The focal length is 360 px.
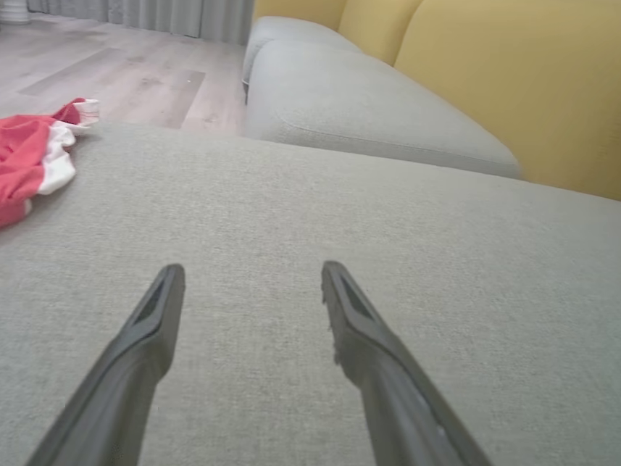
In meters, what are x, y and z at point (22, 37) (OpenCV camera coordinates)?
(-1.964, -1.362, 2.124)

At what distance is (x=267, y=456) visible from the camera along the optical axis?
166 mm

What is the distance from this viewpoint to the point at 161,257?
0.238 meters

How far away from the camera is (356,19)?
2.239 metres

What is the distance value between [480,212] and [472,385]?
0.231m

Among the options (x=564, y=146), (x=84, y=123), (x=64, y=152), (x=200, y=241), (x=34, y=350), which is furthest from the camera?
(x=564, y=146)

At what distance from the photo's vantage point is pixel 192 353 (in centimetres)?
19.1

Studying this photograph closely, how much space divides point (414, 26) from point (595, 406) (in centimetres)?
163.9

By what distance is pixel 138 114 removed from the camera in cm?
143.5

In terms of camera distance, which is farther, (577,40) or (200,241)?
(577,40)

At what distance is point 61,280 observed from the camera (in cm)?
20.2

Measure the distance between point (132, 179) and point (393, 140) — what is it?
0.554m

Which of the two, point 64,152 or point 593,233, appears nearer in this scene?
point 64,152

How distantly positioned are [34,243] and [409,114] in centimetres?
77.9

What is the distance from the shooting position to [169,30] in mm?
3271

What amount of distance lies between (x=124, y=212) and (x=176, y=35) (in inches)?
143.35

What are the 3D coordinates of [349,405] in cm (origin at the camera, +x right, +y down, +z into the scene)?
(2.1, 9.4, 19.6)

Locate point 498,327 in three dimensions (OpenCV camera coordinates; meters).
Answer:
(0.132, 0.067, 0.270)

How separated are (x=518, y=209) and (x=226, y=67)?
8.332ft

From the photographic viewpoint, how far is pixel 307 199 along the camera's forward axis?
0.347m

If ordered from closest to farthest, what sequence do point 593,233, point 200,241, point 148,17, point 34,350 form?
1. point 34,350
2. point 200,241
3. point 593,233
4. point 148,17

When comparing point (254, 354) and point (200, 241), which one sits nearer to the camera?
point (254, 354)

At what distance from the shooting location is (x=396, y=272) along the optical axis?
289 mm
